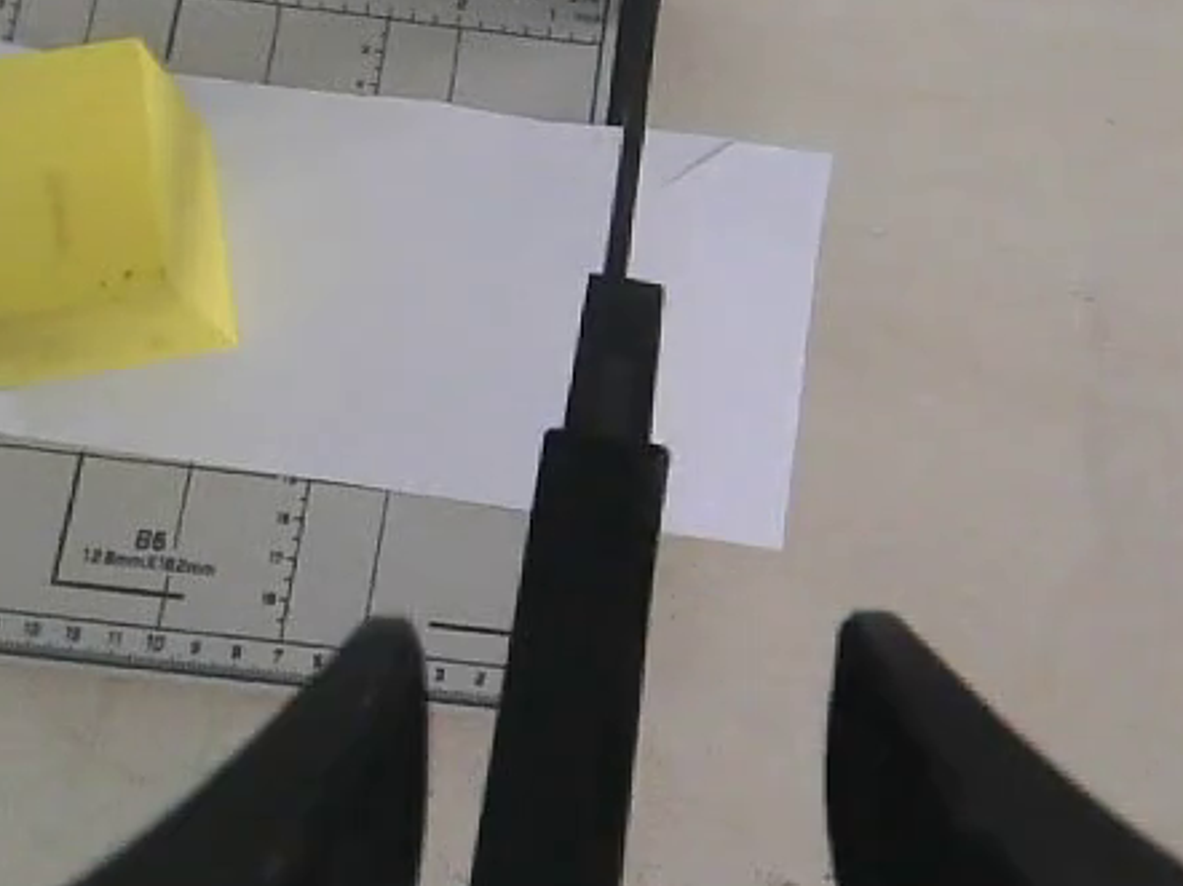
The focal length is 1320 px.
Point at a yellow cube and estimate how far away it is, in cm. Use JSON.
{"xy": [46, 183], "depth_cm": 28.9}
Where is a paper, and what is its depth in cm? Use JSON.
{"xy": [416, 244], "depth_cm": 35.0}
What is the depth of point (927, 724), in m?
0.10
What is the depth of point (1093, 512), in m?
0.38
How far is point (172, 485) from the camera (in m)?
0.34
